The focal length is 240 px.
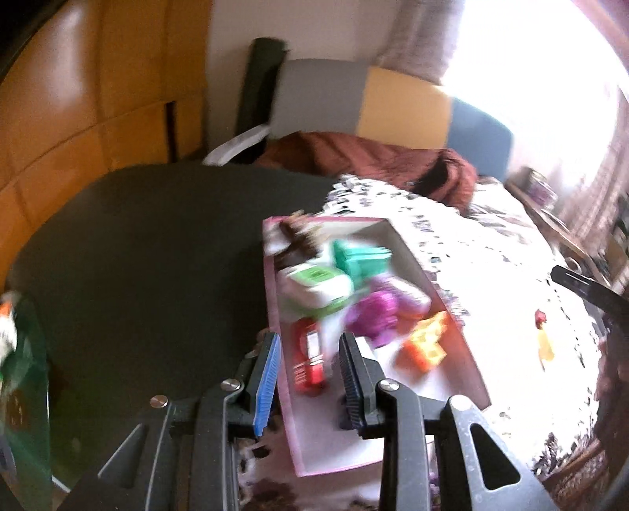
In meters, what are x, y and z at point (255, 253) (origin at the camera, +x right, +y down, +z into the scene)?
(-0.068, -0.027, 0.302)

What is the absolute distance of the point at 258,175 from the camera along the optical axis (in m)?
0.472

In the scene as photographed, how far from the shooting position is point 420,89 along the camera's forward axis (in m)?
0.681

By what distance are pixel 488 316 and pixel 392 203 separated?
281mm

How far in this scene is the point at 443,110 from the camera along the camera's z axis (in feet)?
2.304

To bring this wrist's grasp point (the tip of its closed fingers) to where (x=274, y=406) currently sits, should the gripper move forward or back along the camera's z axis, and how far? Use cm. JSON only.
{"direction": "forward", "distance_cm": 4.5}

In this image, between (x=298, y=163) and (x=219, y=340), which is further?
(x=298, y=163)

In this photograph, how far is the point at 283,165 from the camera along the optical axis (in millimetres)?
741

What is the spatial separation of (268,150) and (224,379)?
831 millimetres

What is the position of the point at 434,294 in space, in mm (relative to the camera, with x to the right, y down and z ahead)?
(144, 22, 253)

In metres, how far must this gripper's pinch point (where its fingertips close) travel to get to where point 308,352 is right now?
0.069

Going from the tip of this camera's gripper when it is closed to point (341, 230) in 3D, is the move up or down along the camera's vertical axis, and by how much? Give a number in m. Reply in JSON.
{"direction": "up", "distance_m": 0.097}

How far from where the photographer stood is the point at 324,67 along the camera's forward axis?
28.07 inches

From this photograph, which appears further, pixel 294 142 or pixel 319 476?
pixel 294 142

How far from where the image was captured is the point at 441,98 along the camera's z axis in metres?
0.677

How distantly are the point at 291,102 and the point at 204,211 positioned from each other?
2.492ft

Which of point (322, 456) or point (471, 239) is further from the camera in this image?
point (471, 239)

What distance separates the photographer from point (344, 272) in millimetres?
256

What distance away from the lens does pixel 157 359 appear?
18.7cm

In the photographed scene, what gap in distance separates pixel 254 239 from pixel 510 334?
397 millimetres

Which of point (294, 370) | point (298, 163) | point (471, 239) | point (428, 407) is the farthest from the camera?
point (298, 163)

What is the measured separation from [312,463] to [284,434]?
3.2cm

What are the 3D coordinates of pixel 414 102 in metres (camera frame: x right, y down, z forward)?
(0.417, -0.687, 0.714)

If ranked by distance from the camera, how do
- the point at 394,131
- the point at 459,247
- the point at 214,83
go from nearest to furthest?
1. the point at 459,247
2. the point at 394,131
3. the point at 214,83

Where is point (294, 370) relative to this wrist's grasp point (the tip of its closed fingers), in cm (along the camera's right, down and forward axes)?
(-1.2, 4.6, 6.4)

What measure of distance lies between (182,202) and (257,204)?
0.142 m

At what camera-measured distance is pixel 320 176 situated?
48.8 centimetres
